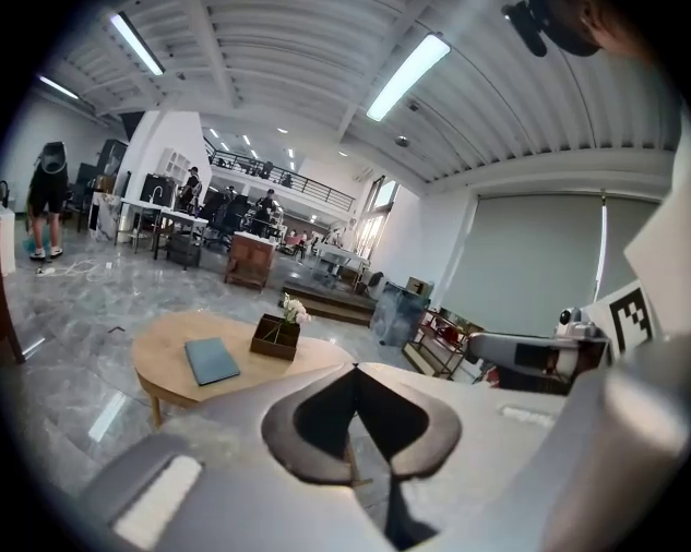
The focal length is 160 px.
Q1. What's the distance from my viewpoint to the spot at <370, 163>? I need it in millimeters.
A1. 2432 millimeters

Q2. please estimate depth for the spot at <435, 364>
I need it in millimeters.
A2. 1542 millimeters

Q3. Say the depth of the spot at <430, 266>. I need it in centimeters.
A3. 230.8 centimeters

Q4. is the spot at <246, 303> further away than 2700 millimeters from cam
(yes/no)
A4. No

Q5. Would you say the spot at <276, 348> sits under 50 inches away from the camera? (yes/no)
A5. Yes

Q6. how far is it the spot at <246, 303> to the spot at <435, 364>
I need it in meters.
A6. 2.294 meters

